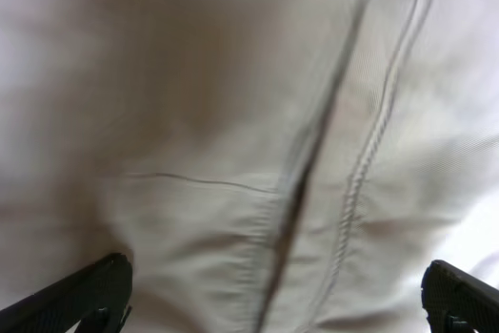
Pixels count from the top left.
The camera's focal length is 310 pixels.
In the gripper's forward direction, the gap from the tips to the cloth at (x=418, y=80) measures 49 millimetres.
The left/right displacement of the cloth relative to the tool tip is 54 millimetres right.
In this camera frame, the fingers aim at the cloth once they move up.
